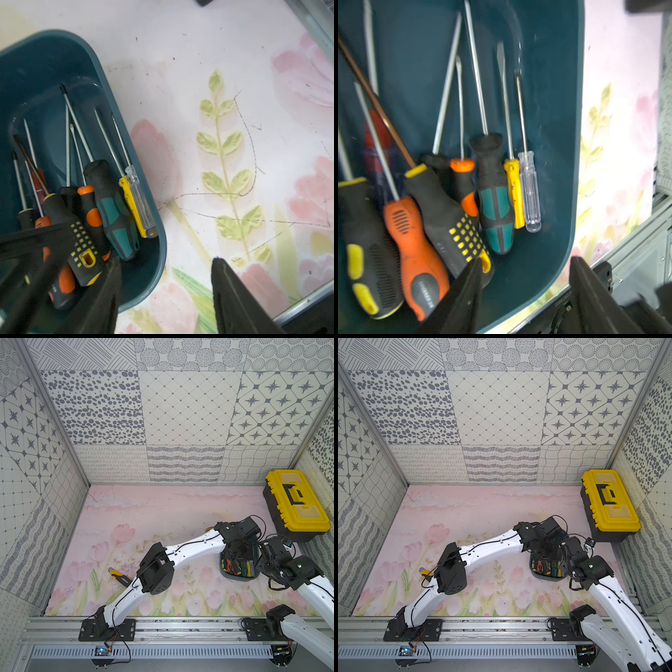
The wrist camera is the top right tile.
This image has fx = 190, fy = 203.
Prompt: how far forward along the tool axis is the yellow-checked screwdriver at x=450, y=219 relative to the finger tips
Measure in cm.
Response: Approx. 4.0 centimeters.

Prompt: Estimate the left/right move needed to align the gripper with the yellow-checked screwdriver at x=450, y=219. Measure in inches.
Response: Probably 2.1 inches left.

